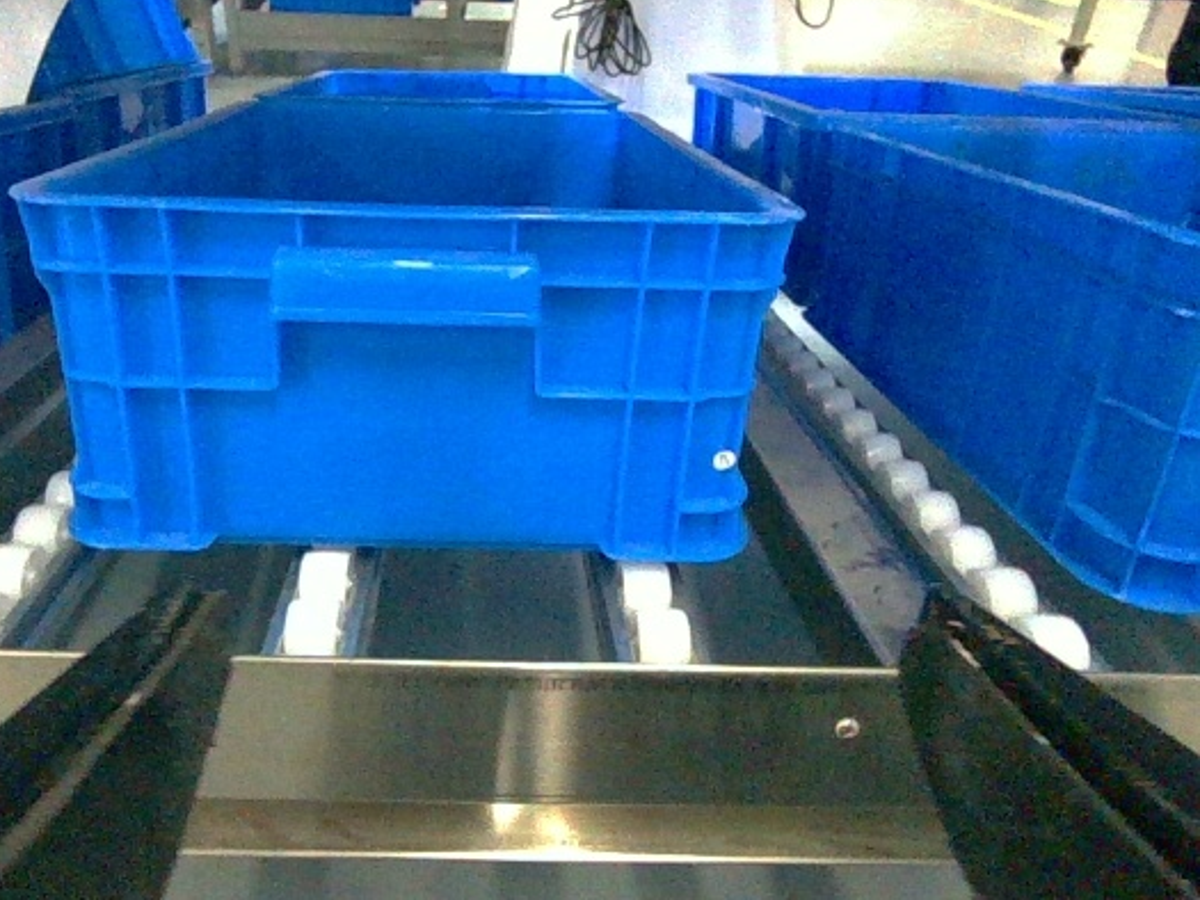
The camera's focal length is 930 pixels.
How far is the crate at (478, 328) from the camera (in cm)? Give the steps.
Actual span ≈ 29.1 cm
Edges: (58, 320), (757, 334)
Span in the image = √((757 - 58)² + (334 - 320)²) = 699 px
Distance = focal length × actual span / span in the image = 930 × 29.1 / 699 = 38.7 cm
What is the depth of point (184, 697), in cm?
8.6
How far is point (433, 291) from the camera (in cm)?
35.8
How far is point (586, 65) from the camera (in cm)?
153.2
